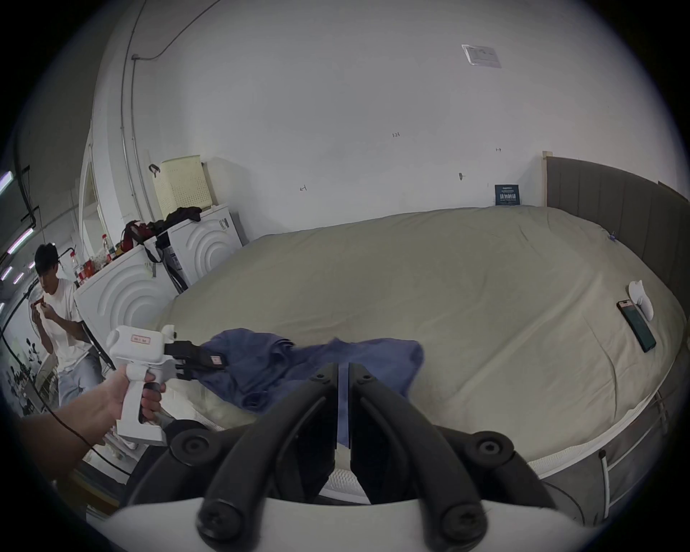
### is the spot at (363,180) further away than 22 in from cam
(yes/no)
yes

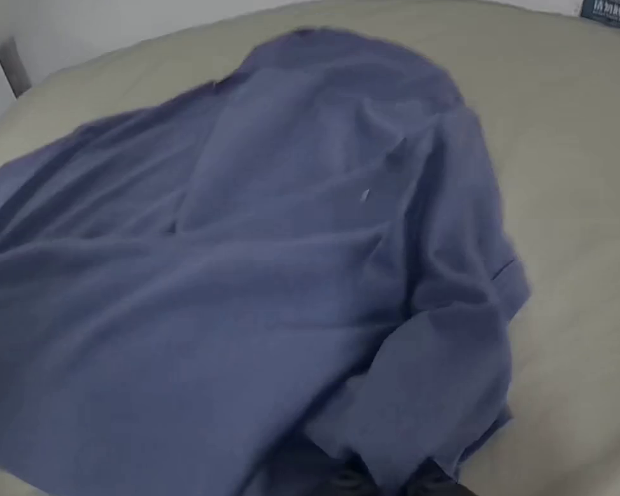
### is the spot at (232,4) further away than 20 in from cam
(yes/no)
yes

